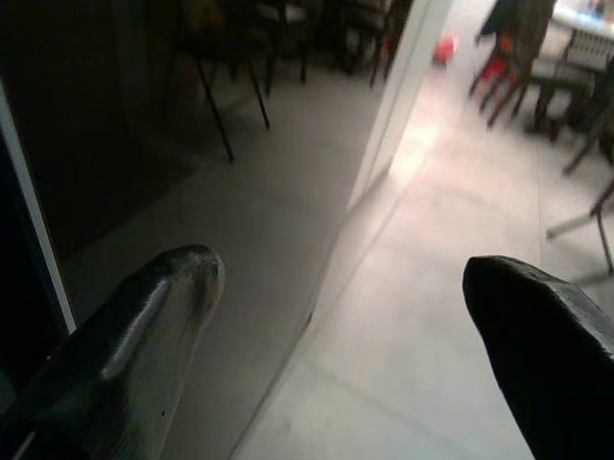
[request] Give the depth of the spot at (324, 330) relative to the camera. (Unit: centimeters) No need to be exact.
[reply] Approx. 97 centimeters
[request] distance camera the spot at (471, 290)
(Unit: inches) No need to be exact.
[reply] Approx. 4 inches
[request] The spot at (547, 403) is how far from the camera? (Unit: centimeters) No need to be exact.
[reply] Approx. 7 centimeters
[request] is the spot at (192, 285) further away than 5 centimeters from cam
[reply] Yes
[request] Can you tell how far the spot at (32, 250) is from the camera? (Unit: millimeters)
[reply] Approx. 115 millimeters
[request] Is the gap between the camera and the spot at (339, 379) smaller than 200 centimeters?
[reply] Yes
